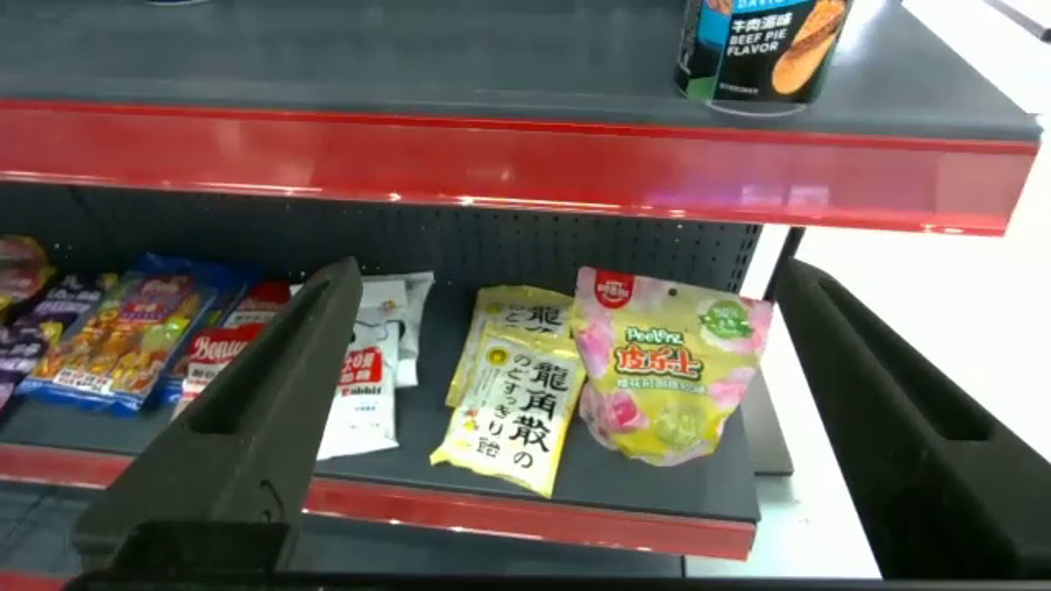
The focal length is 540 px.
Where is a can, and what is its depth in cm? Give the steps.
Position in the image: (757, 46)
Edges: (679, 57), (830, 57)
Span in pixels = 830 - 679 = 151 px
Physical span: about 6.0 cm
Distance = focal length * physical span / span in pixels = 540 * 6.0 / 151 = 21.5 cm
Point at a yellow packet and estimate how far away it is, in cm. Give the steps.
Position in the image: (513, 416)
Edges: (465, 391), (569, 421)
Span in pixels = sqrt((569 - 465)^2 + (421 - 391)^2) = 108 px
Physical span: about 12.2 cm
Distance = focal length * physical span / span in pixels = 540 * 12.2 / 108 = 61.0 cm
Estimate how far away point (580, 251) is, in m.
0.704
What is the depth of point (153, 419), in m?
0.629
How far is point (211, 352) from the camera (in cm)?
64.6
